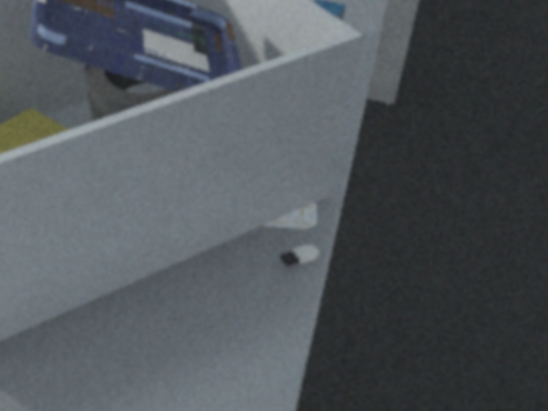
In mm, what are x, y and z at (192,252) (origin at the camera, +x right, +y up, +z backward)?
(-71, -41, -776)

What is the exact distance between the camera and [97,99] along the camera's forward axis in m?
0.77

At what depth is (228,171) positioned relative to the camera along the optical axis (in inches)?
29.25

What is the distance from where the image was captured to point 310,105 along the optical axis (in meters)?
0.76

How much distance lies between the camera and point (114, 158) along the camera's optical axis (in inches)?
25.56

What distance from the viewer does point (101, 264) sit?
2.321 ft

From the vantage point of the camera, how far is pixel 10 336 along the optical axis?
2.252 ft

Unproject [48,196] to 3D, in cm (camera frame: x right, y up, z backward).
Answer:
(-16.1, 0.7, -62.8)

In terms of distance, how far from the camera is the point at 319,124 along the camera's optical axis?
78.5cm

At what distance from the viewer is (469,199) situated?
2313 mm

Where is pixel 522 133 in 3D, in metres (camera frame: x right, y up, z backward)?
(0.669, 0.193, -2.558)

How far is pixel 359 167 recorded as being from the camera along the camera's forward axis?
236.9 cm
